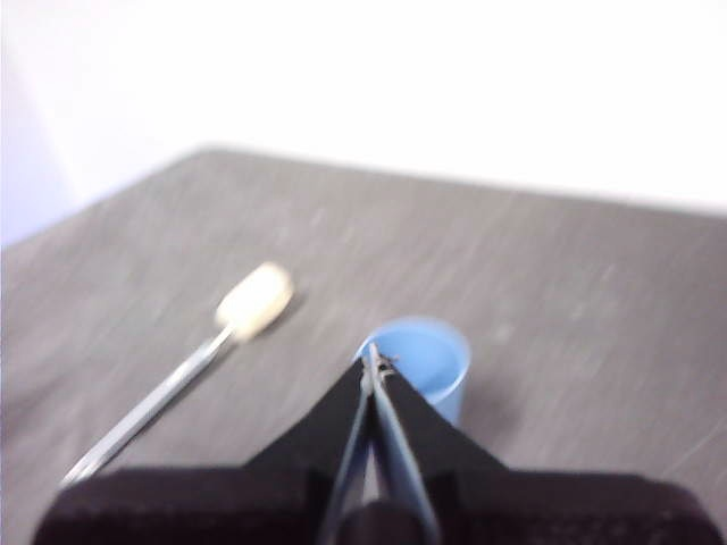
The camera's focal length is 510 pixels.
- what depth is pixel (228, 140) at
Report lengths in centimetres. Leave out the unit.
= 102.7
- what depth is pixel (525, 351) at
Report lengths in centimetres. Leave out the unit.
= 51.5
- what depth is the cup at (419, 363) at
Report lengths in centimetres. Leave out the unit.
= 39.4
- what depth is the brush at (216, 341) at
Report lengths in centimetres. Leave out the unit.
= 56.9
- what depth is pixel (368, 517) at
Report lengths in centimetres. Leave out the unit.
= 7.9
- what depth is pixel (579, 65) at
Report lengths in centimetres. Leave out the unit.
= 65.9
